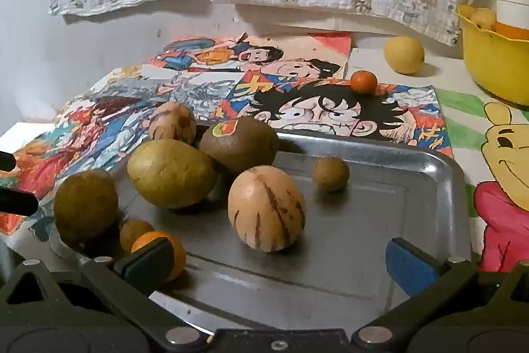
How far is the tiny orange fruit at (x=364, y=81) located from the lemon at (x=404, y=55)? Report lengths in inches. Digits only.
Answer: 3.7
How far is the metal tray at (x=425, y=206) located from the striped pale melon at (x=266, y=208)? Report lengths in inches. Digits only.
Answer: 4.9
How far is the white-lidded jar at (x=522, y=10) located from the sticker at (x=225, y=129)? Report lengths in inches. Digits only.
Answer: 15.1
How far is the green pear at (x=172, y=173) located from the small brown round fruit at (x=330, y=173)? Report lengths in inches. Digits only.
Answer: 4.6
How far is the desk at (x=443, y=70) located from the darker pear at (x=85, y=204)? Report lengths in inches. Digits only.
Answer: 19.7
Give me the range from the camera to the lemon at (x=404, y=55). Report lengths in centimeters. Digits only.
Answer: 42.0
